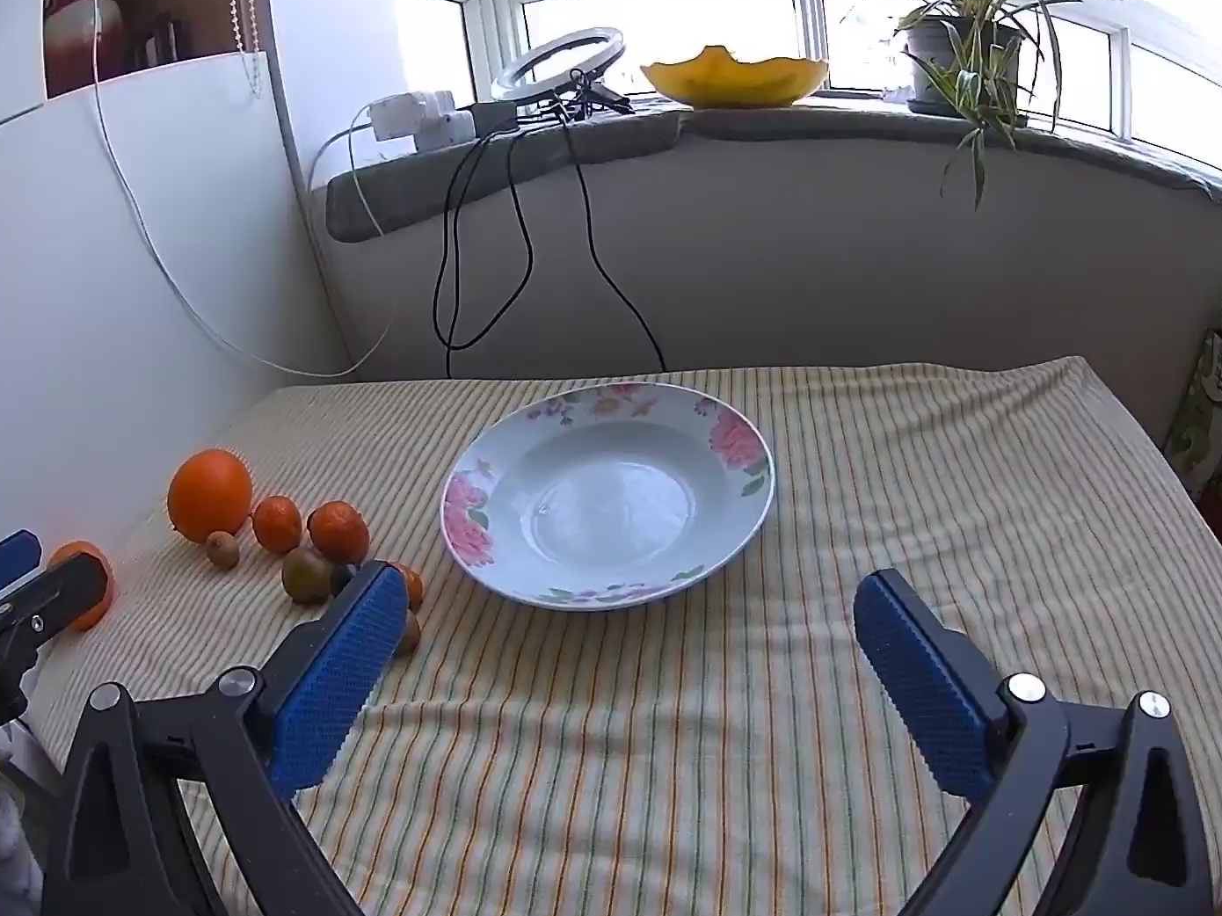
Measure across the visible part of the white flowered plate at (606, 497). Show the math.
Physical size ≈ 17.4 cm
Edge pixels: (441, 528), (772, 465)
Size in the image = √((772 - 441)² + (528 - 465)²) = 337 px
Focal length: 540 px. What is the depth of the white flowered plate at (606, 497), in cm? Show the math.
Distance from the camera = focal length · physical size / size in the image = 540 · 17.4 / 337 = 27.9 cm
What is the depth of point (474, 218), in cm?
51.2
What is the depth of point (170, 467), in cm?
37.9
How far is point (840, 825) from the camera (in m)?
0.141
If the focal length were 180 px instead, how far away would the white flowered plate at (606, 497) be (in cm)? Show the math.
Distance from the camera = focal length · physical size / size in the image = 180 · 17.4 / 337 = 9.3 cm
